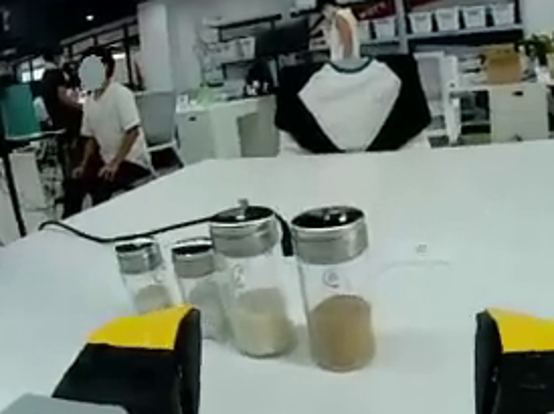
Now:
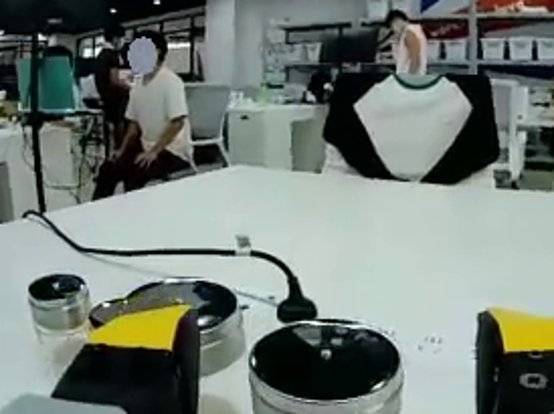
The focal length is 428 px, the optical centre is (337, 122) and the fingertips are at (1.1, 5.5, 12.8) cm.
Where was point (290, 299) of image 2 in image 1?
[286, 240]
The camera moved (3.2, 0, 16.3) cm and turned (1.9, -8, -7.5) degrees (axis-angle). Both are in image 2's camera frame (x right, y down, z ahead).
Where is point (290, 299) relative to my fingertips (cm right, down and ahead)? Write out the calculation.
Match in image 1: (286, 240)
Lens distortion: too large to triangulate
Estimated depth ≈ 35.8 cm
Right of the camera ≈ -4.2 cm
Down from the camera ≈ 15.9 cm
From the fingertips = (right, down, depth) − fingertips = (-4.2, 15.9, 35.8) − (1.1, 5.5, 12.8) = (-5.3, 10.4, 23.0) cm
Between the fingers? no
